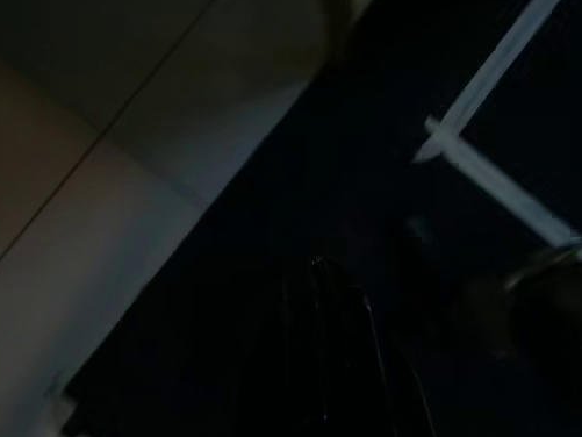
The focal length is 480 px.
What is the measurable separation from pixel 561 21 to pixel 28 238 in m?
0.75

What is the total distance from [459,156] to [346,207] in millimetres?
168

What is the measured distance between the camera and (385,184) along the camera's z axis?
0.60m

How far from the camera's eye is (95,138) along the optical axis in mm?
562

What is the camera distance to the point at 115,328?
54.1 cm

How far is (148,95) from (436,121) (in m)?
0.37

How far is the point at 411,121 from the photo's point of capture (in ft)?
1.99

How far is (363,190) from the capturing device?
23.34 inches

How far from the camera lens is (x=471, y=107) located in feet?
2.04

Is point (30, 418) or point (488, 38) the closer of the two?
point (30, 418)

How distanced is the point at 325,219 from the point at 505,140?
0.27 meters

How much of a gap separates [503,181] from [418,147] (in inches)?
4.91

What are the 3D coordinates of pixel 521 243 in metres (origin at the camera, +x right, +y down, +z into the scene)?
(0.302, 0.032, 0.620)

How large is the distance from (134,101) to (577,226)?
1.979 feet

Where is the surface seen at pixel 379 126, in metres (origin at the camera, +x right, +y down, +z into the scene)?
(0.113, -0.119, 0.601)

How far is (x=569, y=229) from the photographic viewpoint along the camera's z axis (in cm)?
63.2

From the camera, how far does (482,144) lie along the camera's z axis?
62.1 centimetres

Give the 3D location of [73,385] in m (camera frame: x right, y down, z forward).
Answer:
(-0.249, 0.191, 0.525)

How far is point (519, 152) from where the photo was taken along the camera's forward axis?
0.63 metres
